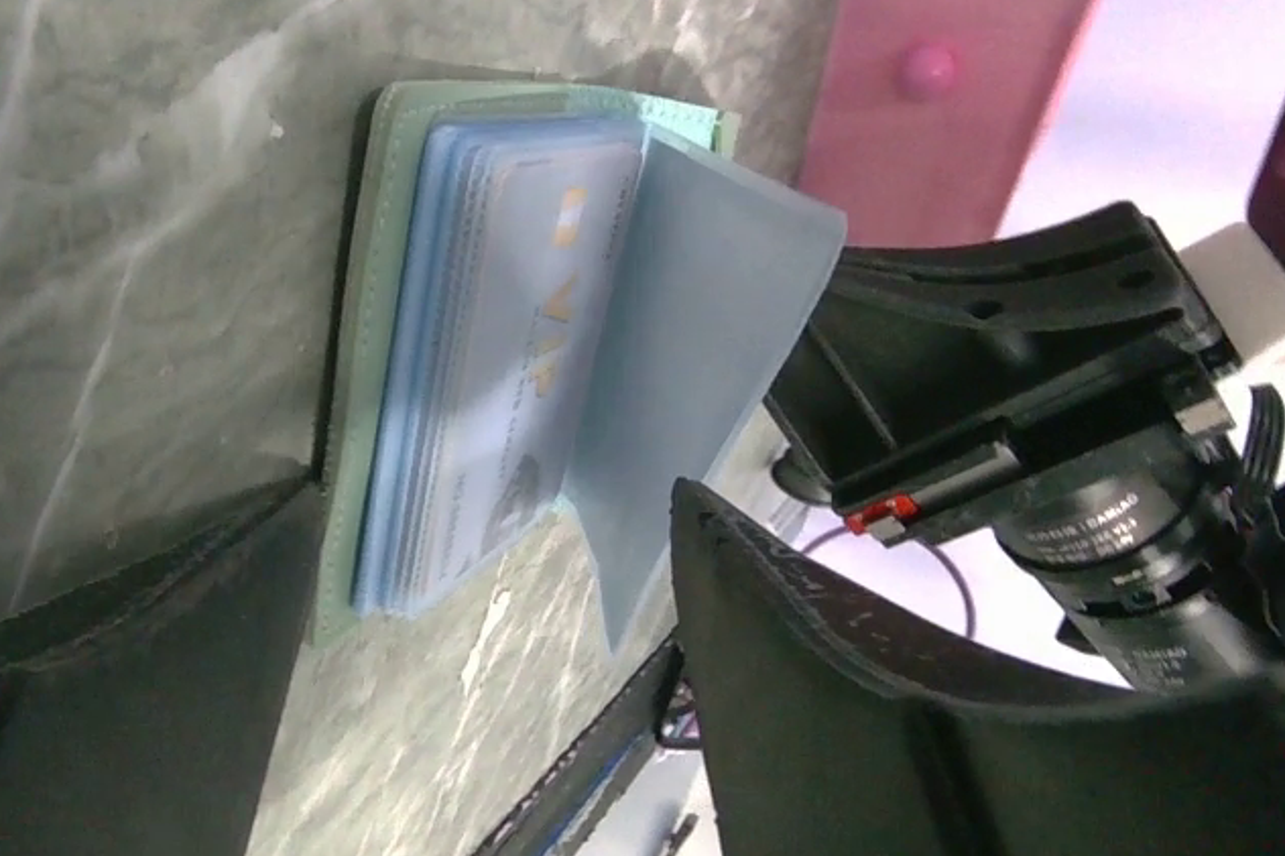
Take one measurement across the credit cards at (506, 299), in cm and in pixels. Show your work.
Physical span ~ 9.7 cm
Endpoints: (452, 588), (541, 114)
Span in pixels = sqrt((541 - 452)**2 + (588 - 114)**2) = 482 px
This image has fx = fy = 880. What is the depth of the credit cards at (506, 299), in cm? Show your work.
Depth = focal length * physical span / span in pixels = 880 * 9.7 / 482 = 17.7 cm
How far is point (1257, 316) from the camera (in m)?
0.207
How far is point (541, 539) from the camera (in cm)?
25.9
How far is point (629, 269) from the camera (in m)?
0.190
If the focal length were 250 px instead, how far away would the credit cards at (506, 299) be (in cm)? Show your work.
Depth = focal length * physical span / span in pixels = 250 * 9.7 / 482 = 5.0 cm
